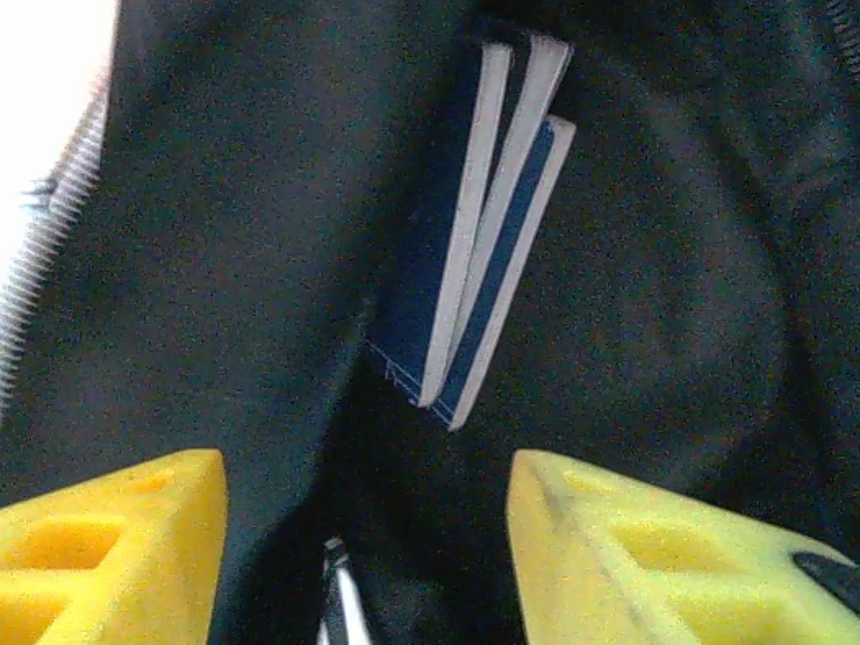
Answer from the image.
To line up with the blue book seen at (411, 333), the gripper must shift right.
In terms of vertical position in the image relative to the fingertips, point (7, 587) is further down.
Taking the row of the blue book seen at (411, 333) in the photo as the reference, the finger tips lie below it.
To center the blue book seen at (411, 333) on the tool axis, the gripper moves 0.02 m to the right and 0.07 m down.
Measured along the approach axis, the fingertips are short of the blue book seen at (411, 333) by 0.14 m.
